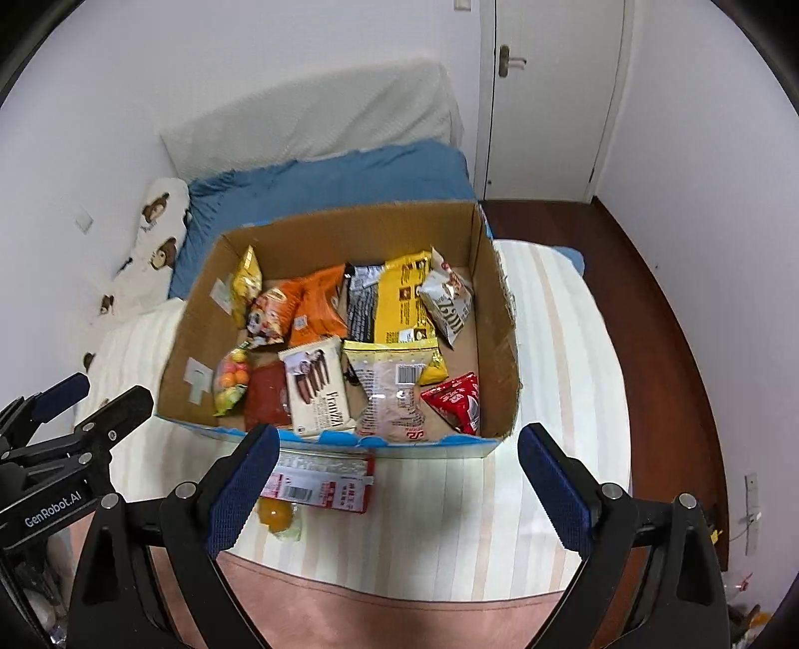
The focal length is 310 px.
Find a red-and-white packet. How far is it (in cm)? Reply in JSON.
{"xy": [324, 482], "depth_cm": 27.4}
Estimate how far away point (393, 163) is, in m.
1.175
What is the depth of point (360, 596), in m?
0.218
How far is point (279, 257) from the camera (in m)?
0.373
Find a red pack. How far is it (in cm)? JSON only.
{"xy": [457, 402], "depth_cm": 26.5}
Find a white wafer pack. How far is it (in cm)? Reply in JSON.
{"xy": [317, 387], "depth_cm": 30.1}
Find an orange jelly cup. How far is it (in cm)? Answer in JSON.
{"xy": [275, 515], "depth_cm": 25.6}
